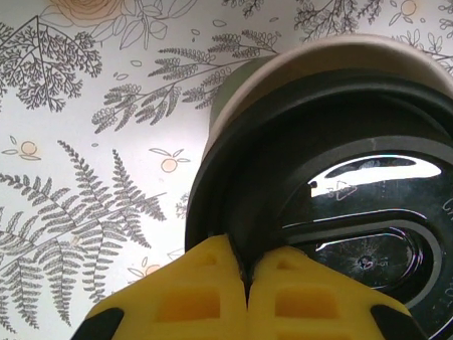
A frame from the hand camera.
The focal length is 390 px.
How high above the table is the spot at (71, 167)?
Its height is 0.0 cm.
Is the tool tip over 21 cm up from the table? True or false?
False.
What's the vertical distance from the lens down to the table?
The camera is at 21.1 cm.
